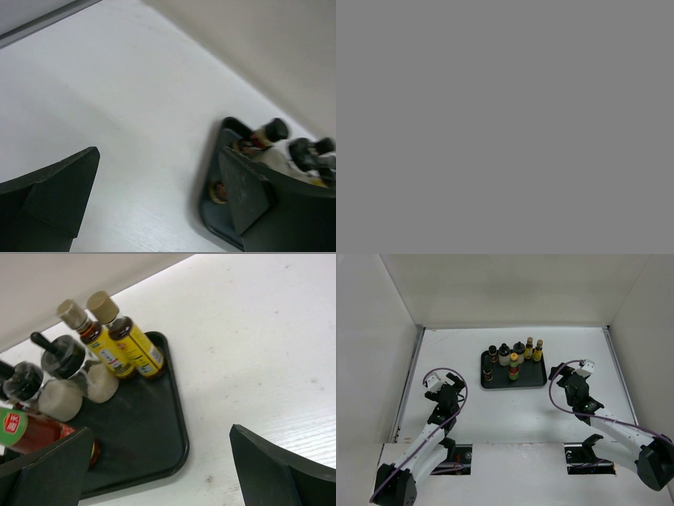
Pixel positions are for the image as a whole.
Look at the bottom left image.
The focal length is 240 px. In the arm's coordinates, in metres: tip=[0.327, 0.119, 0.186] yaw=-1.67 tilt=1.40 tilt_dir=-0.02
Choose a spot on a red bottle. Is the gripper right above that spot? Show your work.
Red bottle: pixel (24, 430)
Spot straight below the gripper: (225, 479)
Gap right in the image ≈ -0.186 m
Gap up in the image ≈ 0.046 m
Image right, in the arm's axes = (cos(yaw), sin(yaw)) = (cos(-1.67), sin(-1.67)) = (-0.099, -0.995)
Image up, in the arm's axes = (-sin(yaw), cos(yaw)) = (0.995, -0.099)
Move = gap right · image right + gap up · image up = -0.186 · (-0.099, -0.995) + 0.046 · (0.995, -0.099) = (0.064, 0.181) m
Target = tip + move = (0.327, 0.119) + (0.064, 0.181) = (0.391, 0.300) m
Length of the move = √(0.064² + 0.181²) = 0.192 m
Lined up (within 0.02 m)? 0.192 ≥ 0.02, so no
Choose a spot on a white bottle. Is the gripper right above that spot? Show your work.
White bottle: pixel (64, 389)
Spot straight below the gripper: (225, 479)
Gap right in the image ≈ -0.233 m
Gap up in the image ≈ 0.155 m
Image right, in the arm's axes = (cos(yaw), sin(yaw)) = (cos(-1.67), sin(-1.67)) = (-0.099, -0.995)
Image up, in the arm's axes = (-sin(yaw), cos(yaw)) = (0.995, -0.099)
Move = gap right · image right + gap up · image up = -0.233 · (-0.099, -0.995) + 0.155 · (0.995, -0.099) = (0.177, 0.216) m
Target = tip + move = (0.327, 0.119) + (0.177, 0.216) = (0.504, 0.335) m
Length of the move = √(0.177² + 0.216²) = 0.279 m
Lined up (within 0.02 m)? 0.279 ≥ 0.02, so no
